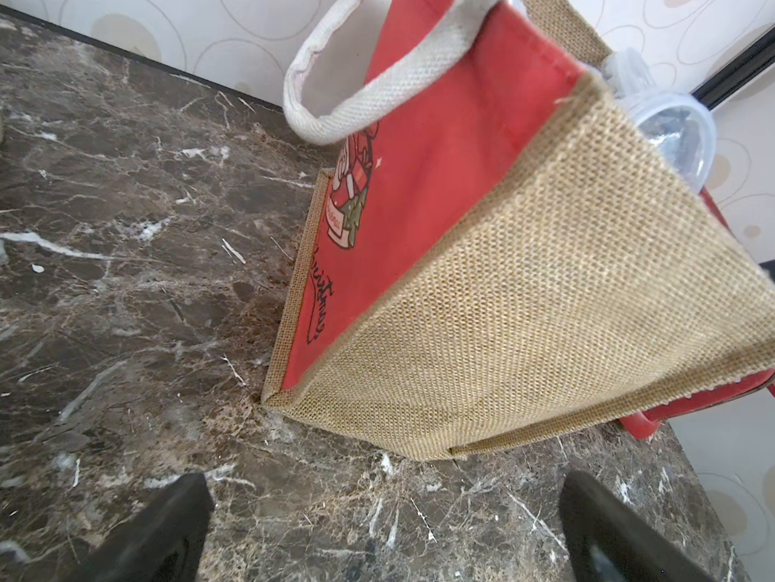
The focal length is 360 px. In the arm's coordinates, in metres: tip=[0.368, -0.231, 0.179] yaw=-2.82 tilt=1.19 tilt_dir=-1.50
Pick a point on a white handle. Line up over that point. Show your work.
White handle: at (446, 43)
Where the gripper would land: (233, 542)
Gap right in the picture ≈ -0.009 m (as if seen from straight overhead; perspective puts the point's pixel right of the landing spot)
Gap up in the picture ≈ 0.124 m
Picture right, in the arm's axes = (cos(yaw), sin(yaw)) = (cos(-2.82), sin(-2.82)) = (-0.949, -0.316)
Picture up, in the arm's axes = (-sin(yaw), cos(yaw)) = (0.316, -0.949)
Move = gap right · picture right + gap up · picture up = -0.009 · (-0.949, -0.316) + 0.124 · (0.316, -0.949) = (0.048, -0.115) m
New position = tip + move = (0.368, -0.231) + (0.048, -0.115) = (0.416, -0.346) m
Length of the move = √(0.048² + (-0.115)²) = 0.125 m
Lined up to begin with (within 0.02 m)? 0.125 ≥ 0.02, so no
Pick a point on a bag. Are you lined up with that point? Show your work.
Bag: at (525, 292)
Where the gripper would land: (233, 542)
Gap right in the picture ≈ 0.039 m
Gap up in the picture ≈ 0.058 m
Picture right, in the arm's axes = (cos(yaw), sin(yaw)) = (cos(-2.82), sin(-2.82)) = (-0.949, -0.316)
Picture up, in the arm's axes = (-sin(yaw), cos(yaw)) = (0.316, -0.949)
Move = gap right · picture right + gap up · picture up = 0.039 · (-0.949, -0.316) + 0.058 · (0.316, -0.949) = (-0.019, -0.067) m
New position = tip + move = (0.368, -0.231) + (-0.019, -0.067) = (0.349, -0.298) m
Length of the move = √((-0.019)² + (-0.067)²) = 0.070 m
Lined up (within 0.02 m)? 0.070 ≥ 0.02, so no
